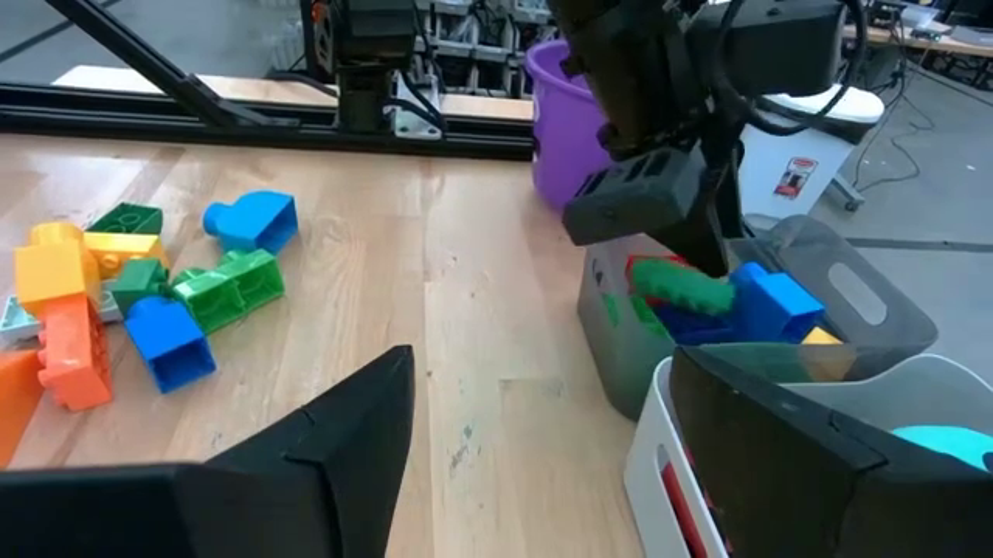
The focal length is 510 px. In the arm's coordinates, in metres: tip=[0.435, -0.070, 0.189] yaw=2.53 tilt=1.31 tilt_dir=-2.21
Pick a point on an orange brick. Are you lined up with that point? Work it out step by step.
Orange brick: at (73, 374)
Spot straight below the gripper: below the image
Gap right in the image ≈ -0.219 m
Gap up in the image ≈ 0.105 m
Image right, in the arm's axes = (cos(yaw), sin(yaw)) = (cos(2.53), sin(2.53)) = (-0.819, 0.574)
Image up, in the arm's axes = (-sin(yaw), cos(yaw)) = (-0.574, -0.819)
Move = gap right * image right + gap up * image up = -0.219 * (-0.819, 0.574) + 0.105 * (-0.574, -0.819) = (0.119, -0.212) m
New position = tip + move = (0.435, -0.070) + (0.119, -0.212) = (0.554, -0.282) m
Distance to move = sqrt(0.119^2 + (-0.212)^2) = 0.243 m
Lined up (within 0.02 m)? 0.243 >= 0.02, so no
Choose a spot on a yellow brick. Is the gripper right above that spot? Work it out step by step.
Yellow brick: at (115, 247)
Spot straight below the gripper: below the image
Gap right in the image ≈ -0.253 m
Gap up in the image ≈ 0.205 m
Image right, in the arm's axes = (cos(yaw), sin(yaw)) = (cos(2.53), sin(2.53)) = (-0.819, 0.574)
Image up, in the arm's axes = (-sin(yaw), cos(yaw)) = (-0.574, -0.819)
Move = gap right * image right + gap up * image up = -0.253 * (-0.819, 0.574) + 0.205 * (-0.574, -0.819) = (0.090, -0.313) m
New position = tip + move = (0.435, -0.070) + (0.090, -0.313) = (0.525, -0.383) m
Distance to move = sqrt(0.090^2 + (-0.313)^2) = 0.326 m
Lined up (within 0.02 m)? 0.326 >= 0.02, so no
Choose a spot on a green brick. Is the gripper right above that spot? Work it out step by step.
Green brick: at (135, 219)
Spot straight below the gripper: below the image
Gap right in the image ≈ -0.269 m
Gap up in the image ≈ 0.251 m
Image right, in the arm's axes = (cos(yaw), sin(yaw)) = (cos(2.53), sin(2.53)) = (-0.819, 0.574)
Image up, in the arm's axes = (-sin(yaw), cos(yaw)) = (-0.574, -0.819)
Move = gap right * image right + gap up * image up = -0.269 * (-0.819, 0.574) + 0.251 * (-0.574, -0.819) = (0.076, -0.360) m
New position = tip + move = (0.435, -0.070) + (0.076, -0.360) = (0.511, -0.430) m
Distance to move = sqrt(0.076^2 + (-0.360)^2) = 0.368 m
Lined up (within 0.02 m)? 0.368 >= 0.02, so no
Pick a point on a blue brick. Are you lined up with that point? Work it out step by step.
Blue brick: at (163, 330)
Spot straight below the gripper: below the image
Gap right in the image ≈ -0.188 m
Gap up in the image ≈ 0.137 m
Image right, in the arm's axes = (cos(yaw), sin(yaw)) = (cos(2.53), sin(2.53)) = (-0.819, 0.574)
Image up, in the arm's axes = (-sin(yaw), cos(yaw)) = (-0.574, -0.819)
Move = gap right * image right + gap up * image up = -0.188 * (-0.819, 0.574) + 0.137 * (-0.574, -0.819) = (0.075, -0.220) m
New position = tip + move = (0.435, -0.070) + (0.075, -0.220) = (0.510, -0.290) m
Distance to move = sqrt(0.075^2 + (-0.220)^2) = 0.232 m
Lined up (within 0.02 m)? 0.232 >= 0.02, so no
